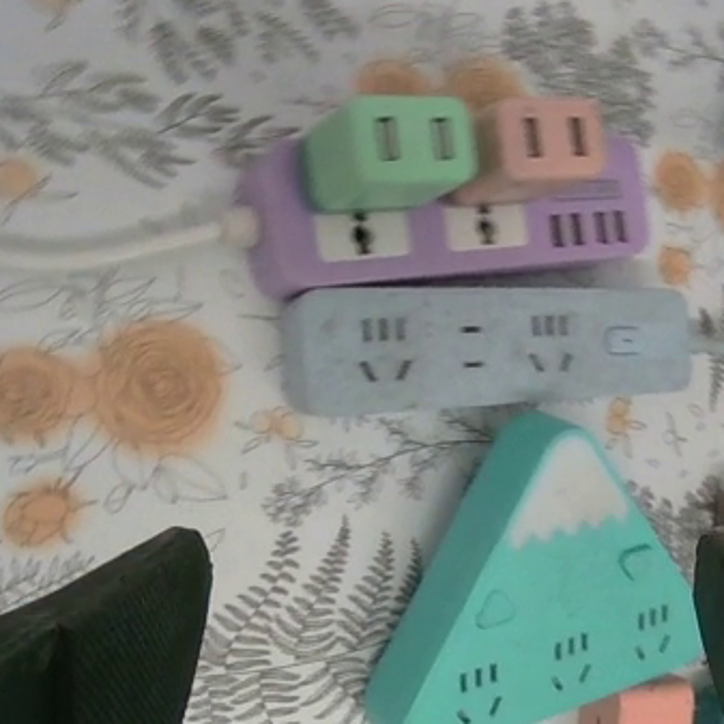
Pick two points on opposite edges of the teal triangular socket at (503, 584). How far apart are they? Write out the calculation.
Real size ≈ 9.7 cm
Edges: (468, 489), (553, 716)
Size in pixels = √((553 − 468)² + (716 − 489)²) = 242 px
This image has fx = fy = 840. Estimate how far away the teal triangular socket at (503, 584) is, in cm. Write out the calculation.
Depth = focal length × real size / size in pixels = 840 × 9.7 / 242 = 33.7 cm
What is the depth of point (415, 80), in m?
0.329
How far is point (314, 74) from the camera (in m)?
0.310
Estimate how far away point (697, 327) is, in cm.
40.1
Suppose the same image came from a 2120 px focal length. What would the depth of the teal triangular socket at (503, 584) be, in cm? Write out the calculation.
Depth = focal length × real size / size in pixels = 2120 × 9.7 / 242 = 85.0 cm
